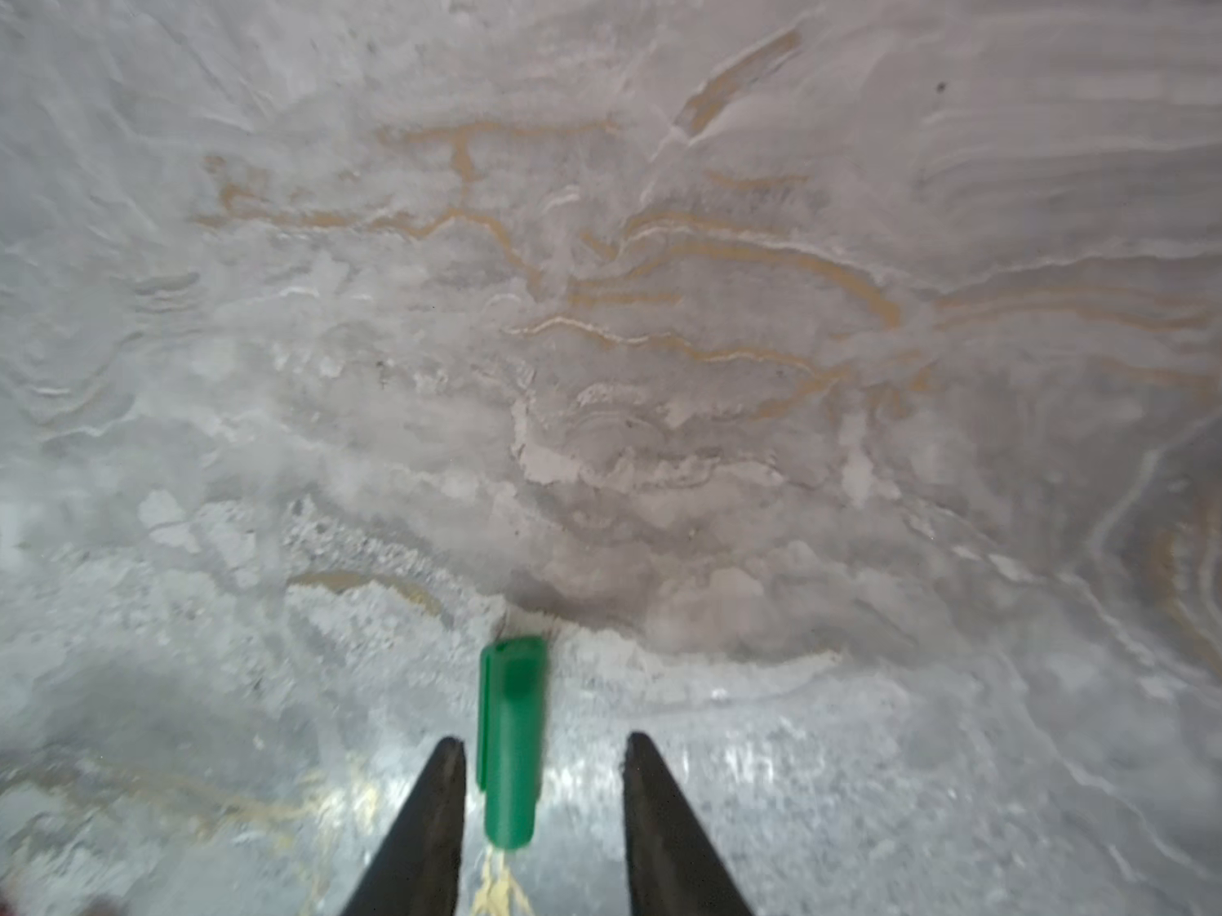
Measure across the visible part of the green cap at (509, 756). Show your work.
Physical size ≈ 4.3 cm
Opposite edges: (505, 851), (515, 637)
Size in the image = sqrt((515 - 505)^2 + (851 - 637)^2) = 214 px
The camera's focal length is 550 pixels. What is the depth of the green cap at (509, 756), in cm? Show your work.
Depth = focal length * physical size / size in the image = 550 * 4.3 / 214 = 11.1 cm
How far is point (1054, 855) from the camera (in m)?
0.108
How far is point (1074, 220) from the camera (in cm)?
9.5
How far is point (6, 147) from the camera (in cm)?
12.5
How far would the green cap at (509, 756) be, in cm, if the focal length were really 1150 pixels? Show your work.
Depth = focal length * physical size / size in the image = 1150 * 4.3 / 214 = 23.1 cm
